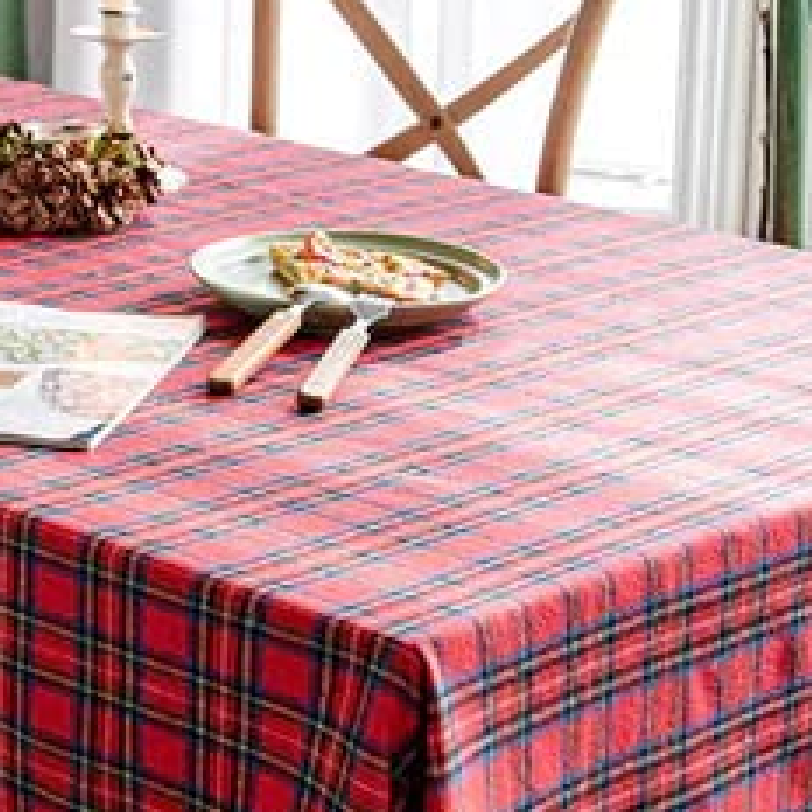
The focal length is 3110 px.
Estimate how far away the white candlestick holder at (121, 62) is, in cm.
239.6
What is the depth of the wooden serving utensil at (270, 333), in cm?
196.0
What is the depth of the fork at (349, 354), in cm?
194.4
